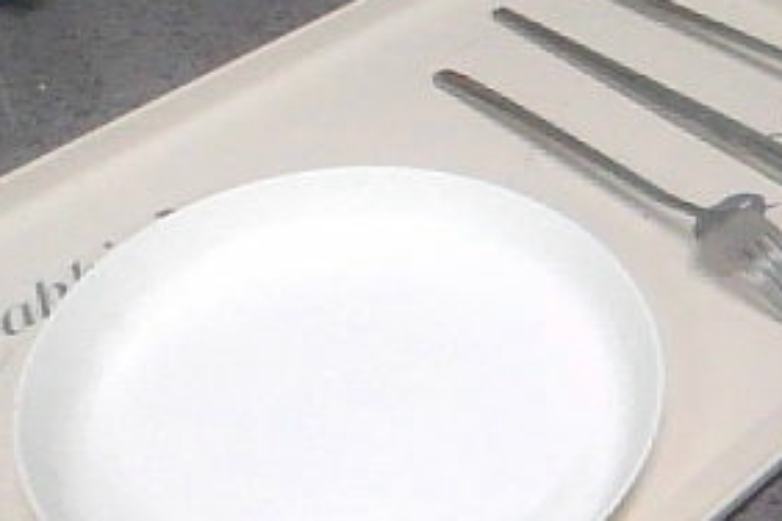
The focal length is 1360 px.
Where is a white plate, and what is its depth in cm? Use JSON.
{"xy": [345, 400], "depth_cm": 40.4}
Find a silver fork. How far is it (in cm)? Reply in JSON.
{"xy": [744, 248], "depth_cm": 43.5}
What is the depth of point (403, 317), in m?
0.429
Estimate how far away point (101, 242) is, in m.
0.460
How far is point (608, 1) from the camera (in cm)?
55.6
